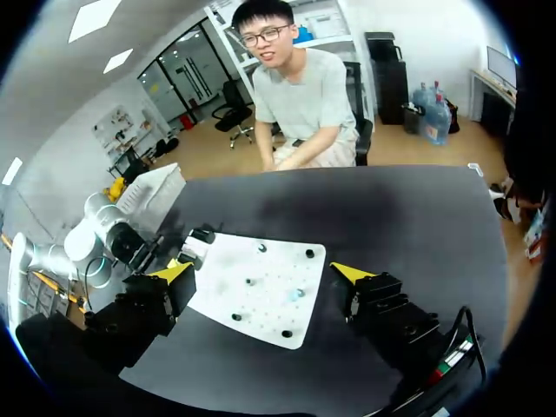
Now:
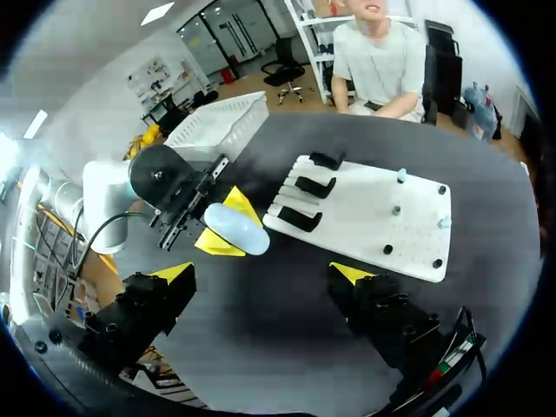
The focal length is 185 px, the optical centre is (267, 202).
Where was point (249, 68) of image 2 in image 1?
[207, 111]
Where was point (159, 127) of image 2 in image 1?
[123, 180]
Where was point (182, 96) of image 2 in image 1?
[145, 146]
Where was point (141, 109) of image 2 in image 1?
[107, 160]
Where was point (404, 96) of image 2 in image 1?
[321, 132]
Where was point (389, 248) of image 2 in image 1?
[237, 316]
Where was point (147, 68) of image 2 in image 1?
[111, 117]
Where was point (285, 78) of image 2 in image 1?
[233, 122]
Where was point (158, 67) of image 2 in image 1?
[121, 116]
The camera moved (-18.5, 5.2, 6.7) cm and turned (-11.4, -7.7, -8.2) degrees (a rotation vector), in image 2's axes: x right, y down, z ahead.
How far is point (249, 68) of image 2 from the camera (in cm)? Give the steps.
In image 1: (207, 111)
Lens distortion: too large to triangulate
Depth: about 348.4 cm
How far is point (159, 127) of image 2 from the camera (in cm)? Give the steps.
In image 1: (123, 180)
Lens distortion: too large to triangulate
Depth: about 241.2 cm
